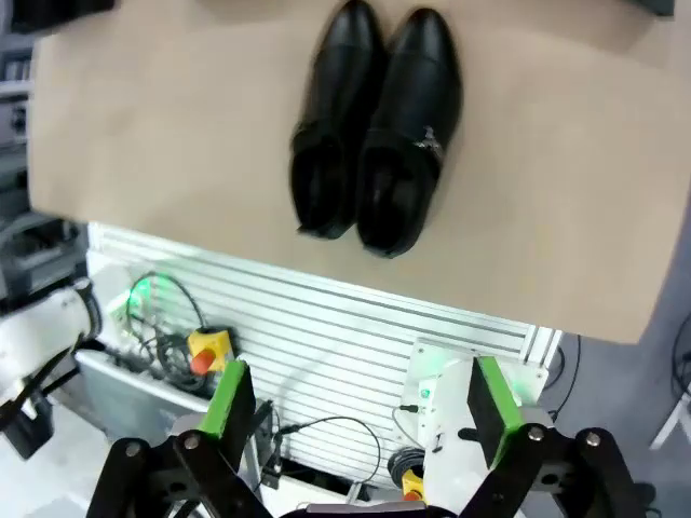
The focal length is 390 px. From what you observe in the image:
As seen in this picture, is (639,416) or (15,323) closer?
(15,323)

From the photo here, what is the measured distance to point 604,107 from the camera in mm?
340

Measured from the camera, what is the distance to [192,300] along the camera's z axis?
77.4cm

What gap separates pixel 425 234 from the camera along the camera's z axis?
0.450 m

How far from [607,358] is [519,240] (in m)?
1.218

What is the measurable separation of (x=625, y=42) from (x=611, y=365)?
1342mm

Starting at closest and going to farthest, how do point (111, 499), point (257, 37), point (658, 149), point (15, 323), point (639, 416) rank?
point (111, 499)
point (658, 149)
point (257, 37)
point (15, 323)
point (639, 416)

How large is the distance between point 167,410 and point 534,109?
94.0cm

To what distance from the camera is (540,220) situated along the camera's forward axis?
403 millimetres

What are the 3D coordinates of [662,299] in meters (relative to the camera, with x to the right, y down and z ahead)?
(1.163, 0.121, 1.105)

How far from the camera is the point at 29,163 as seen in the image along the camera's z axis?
66.4 centimetres

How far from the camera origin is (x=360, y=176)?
36.0 cm

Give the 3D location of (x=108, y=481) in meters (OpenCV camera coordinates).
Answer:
(-0.056, 0.051, 0.071)

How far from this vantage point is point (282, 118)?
46.2cm

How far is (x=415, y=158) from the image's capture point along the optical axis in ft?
1.128

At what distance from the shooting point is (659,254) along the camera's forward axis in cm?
36.3

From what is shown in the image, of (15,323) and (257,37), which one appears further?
(15,323)

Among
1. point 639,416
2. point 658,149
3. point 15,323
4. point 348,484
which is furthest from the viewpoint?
point 639,416

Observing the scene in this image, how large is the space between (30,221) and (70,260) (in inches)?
22.13

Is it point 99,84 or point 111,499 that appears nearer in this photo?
point 111,499

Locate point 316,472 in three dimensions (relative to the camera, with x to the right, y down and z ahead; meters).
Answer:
(-0.070, 0.483, 0.832)

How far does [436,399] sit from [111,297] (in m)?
0.704
